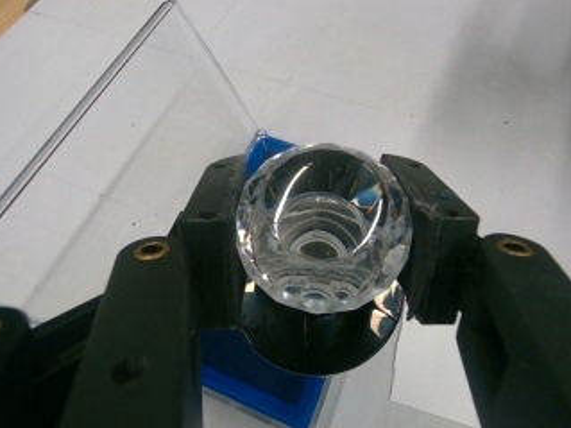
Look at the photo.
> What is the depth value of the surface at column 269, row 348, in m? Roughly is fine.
It's about 0.10 m away.
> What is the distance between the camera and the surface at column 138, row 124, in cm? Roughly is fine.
26 cm from the camera.
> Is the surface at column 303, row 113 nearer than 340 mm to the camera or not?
yep
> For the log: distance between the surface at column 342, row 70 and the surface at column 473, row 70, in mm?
Around 89 mm, point to point.
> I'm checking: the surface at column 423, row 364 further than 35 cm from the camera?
nope
